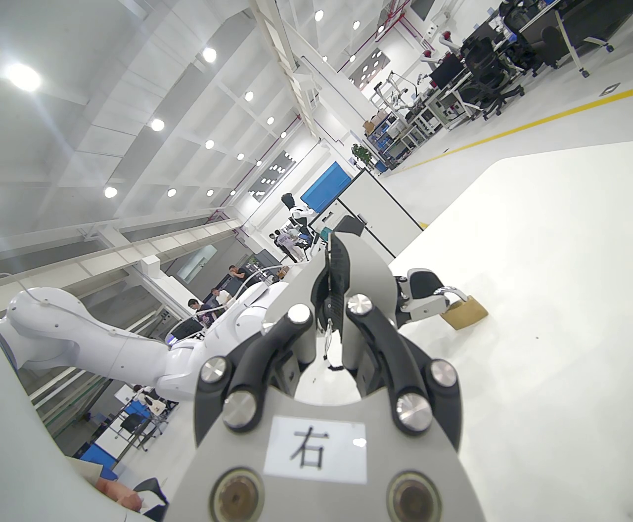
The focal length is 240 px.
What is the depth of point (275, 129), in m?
5.90
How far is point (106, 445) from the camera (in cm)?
350.6
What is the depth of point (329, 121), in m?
5.88
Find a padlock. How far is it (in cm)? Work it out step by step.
Position in the image: (465, 311)
Edge pixels: (445, 319), (468, 295)
Apparent span = √((468 − 445)² + (319 − 295)²) = 33 px
Actual span ≈ 4.1 cm
Distance from the camera = focal length × actual span / apparent span = 240 × 4.1 / 33 = 29.8 cm
